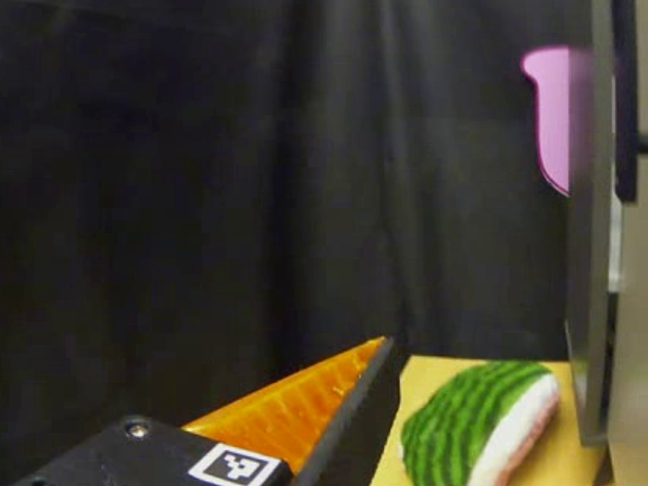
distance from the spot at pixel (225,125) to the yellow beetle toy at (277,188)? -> This photo doesn't show any yellow beetle toy.
Camera-wise, the spot at pixel (495,375) or the spot at pixel (484,264), which is closer? -> The spot at pixel (495,375)
what depth is the spot at pixel (556,188) at -> 28.7 inches
Where in the image do you see the watermelon slice toy, and how far from the camera (in inches)? -> (473,430), 18.7 inches
